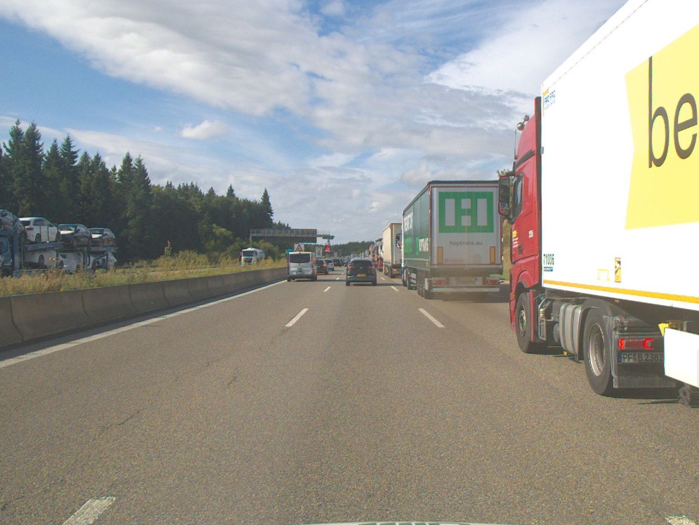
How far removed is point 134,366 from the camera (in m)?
10.4

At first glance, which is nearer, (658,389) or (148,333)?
(658,389)

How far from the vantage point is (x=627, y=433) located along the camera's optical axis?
246 inches

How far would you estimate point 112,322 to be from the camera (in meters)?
18.2

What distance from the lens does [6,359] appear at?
1132 cm

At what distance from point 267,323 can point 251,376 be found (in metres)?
7.73

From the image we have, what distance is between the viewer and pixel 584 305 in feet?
30.3

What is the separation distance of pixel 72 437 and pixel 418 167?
19.5m

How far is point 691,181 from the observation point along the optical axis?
5.75 meters

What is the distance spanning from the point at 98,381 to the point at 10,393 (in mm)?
995

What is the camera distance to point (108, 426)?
6.64 m

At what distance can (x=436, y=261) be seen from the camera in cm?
2427

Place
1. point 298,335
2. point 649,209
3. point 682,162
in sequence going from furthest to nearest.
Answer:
point 298,335, point 649,209, point 682,162

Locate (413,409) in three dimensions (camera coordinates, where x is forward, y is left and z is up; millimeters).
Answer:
(7260, -657, -1431)

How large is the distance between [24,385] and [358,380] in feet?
13.4

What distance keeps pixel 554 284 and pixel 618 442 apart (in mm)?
4092

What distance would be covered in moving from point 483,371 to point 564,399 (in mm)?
2047

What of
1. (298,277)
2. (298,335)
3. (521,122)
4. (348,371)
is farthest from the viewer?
(298,277)

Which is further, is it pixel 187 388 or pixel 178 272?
pixel 178 272

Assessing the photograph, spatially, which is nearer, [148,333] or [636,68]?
[636,68]

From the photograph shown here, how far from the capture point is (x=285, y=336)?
1432 centimetres

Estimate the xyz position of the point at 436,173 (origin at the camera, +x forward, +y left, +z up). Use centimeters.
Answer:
(2418, -298, 291)

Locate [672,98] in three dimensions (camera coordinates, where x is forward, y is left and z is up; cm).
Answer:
(610, -282, 136)
